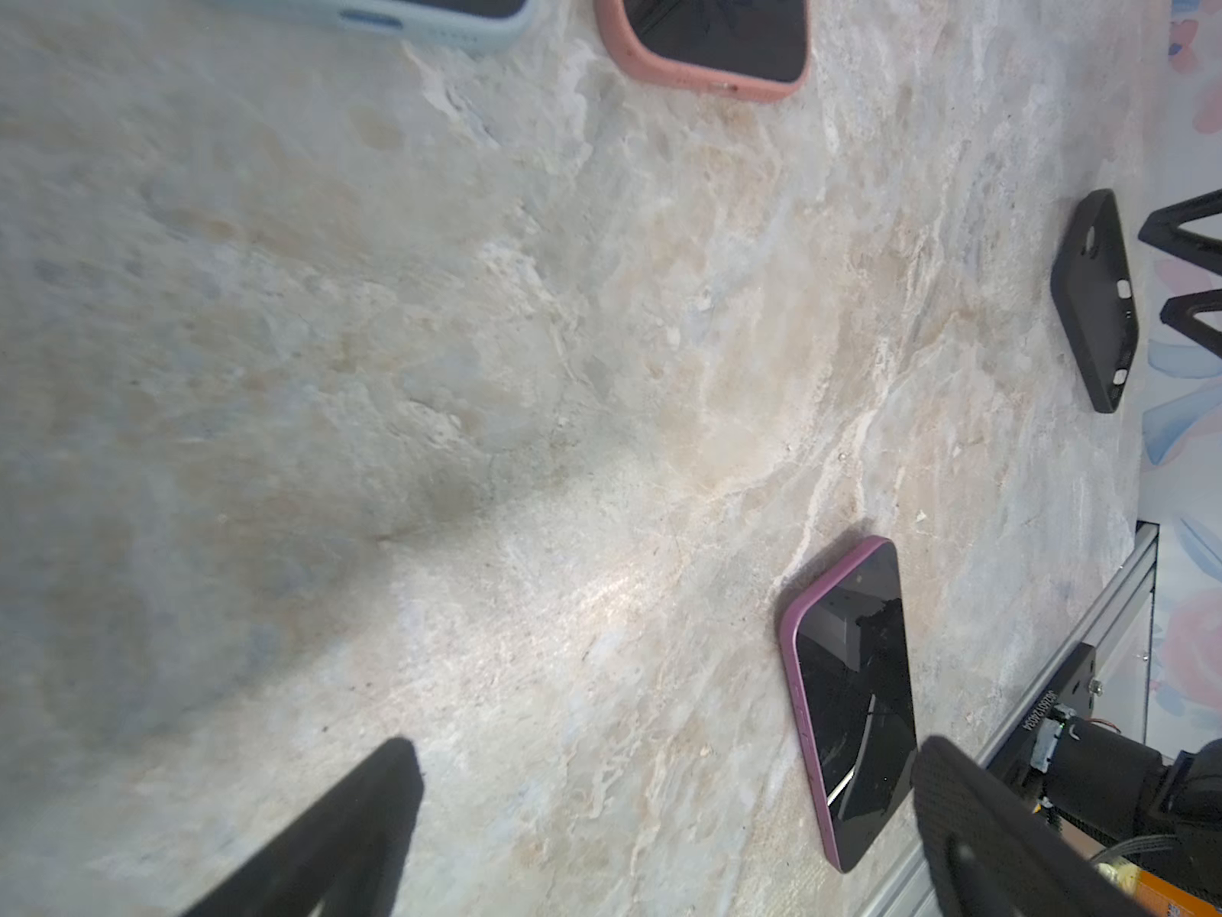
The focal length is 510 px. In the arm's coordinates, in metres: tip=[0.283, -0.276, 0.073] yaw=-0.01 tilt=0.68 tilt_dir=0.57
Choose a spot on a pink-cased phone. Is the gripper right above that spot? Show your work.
Pink-cased phone: at (709, 46)
Spot straight below the gripper: (537, 639)
Error right in the image ~ 0.049 m
Error up in the image ~ 0.156 m
Image right, in the arm's axes = (cos(yaw), sin(yaw)) = (cos(-0.01), sin(-0.01)) = (1.000, -0.010)
Image up, in the arm's axes = (-sin(yaw), cos(yaw)) = (0.010, 1.000)
Move = error right * image right + error up * image up = 0.049 * (1.000, -0.010) + 0.156 * (0.010, 1.000) = (0.051, 0.156) m
Goal = tip + move = (0.283, -0.276) + (0.051, 0.156) = (0.334, -0.120) m
Distance to move = sqrt(0.051**2 + 0.156**2) = 0.164 m
Lined up (within 0.02 m)? 0.164 >= 0.02, so no
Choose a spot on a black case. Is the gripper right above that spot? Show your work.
Black case: at (1097, 303)
Spot straight below the gripper: (537, 639)
Error right in the image ~ 0.399 m
Error up in the image ~ 0.127 m
Image right, in the arm's axes = (cos(yaw), sin(yaw)) = (cos(-0.01), sin(-0.01)) = (1.000, -0.010)
Image up, in the arm's axes = (-sin(yaw), cos(yaw)) = (0.010, 1.000)
Move = error right * image right + error up * image up = 0.399 * (1.000, -0.010) + 0.127 * (0.010, 1.000) = (0.400, 0.123) m
Goal = tip + move = (0.283, -0.276) + (0.400, 0.123) = (0.683, -0.153) m
Distance to move = sqrt(0.400**2 + 0.123**2) = 0.418 m
Lined up (within 0.02 m)? 0.418 >= 0.02, so no
